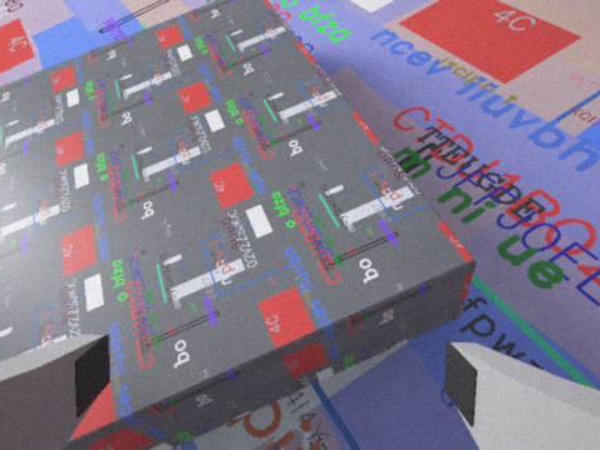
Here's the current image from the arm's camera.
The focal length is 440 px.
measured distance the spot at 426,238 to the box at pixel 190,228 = 0.083m.
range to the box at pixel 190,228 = 0.163m.
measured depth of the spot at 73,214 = 0.178m.
